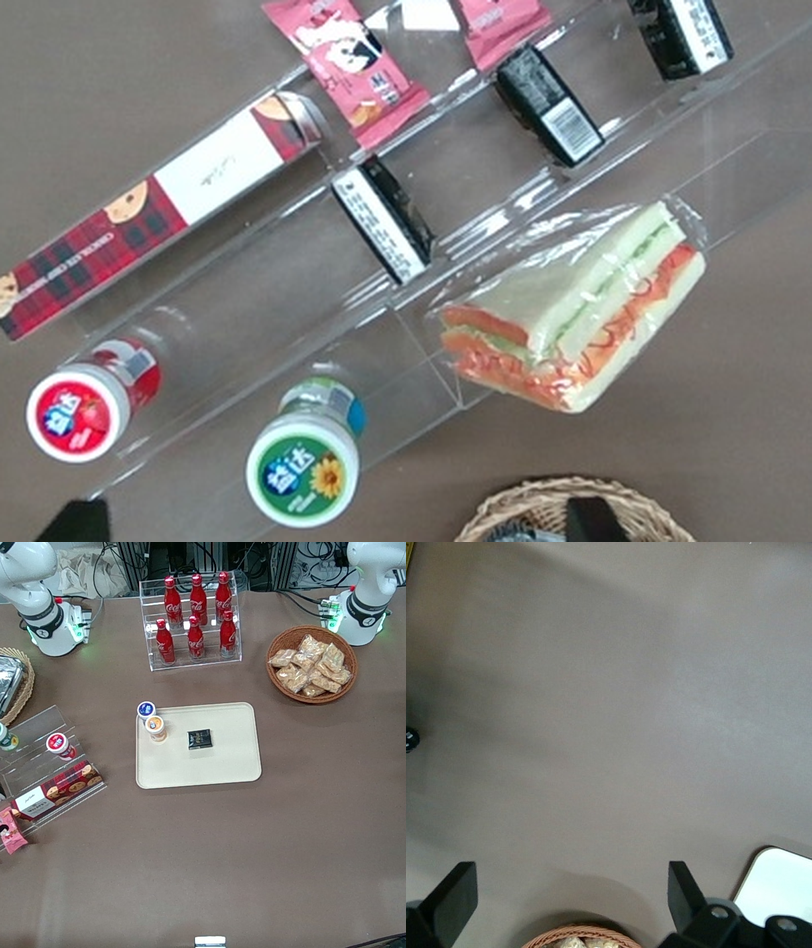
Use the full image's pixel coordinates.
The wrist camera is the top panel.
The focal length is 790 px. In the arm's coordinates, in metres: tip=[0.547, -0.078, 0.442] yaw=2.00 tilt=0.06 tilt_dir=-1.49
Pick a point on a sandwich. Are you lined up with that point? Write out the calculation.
Sandwich: at (580, 311)
Spot straight below the gripper: (412, 271)
Error right in the image ≈ 0.082 m
Error up in the image ≈ -0.007 m
Image right, in the arm's axes = (cos(yaw), sin(yaw)) = (cos(2.00), sin(2.00)) = (-0.416, 0.909)
Image up, in the arm's axes = (-sin(yaw), cos(yaw)) = (-0.909, -0.416)
Move = error right × image right + error up × image up = 0.082 × (-0.416, 0.909) + (-0.007) × (-0.909, -0.416) = (-0.028, 0.077) m
Target = tip + move = (0.547, -0.078) + (-0.028, 0.077) = (0.519, -0.001) m
Distance to move = √((-0.028)² + 0.077²) = 0.082 m
Lined up (within 0.02 m)? 0.082 ≥ 0.02, so no
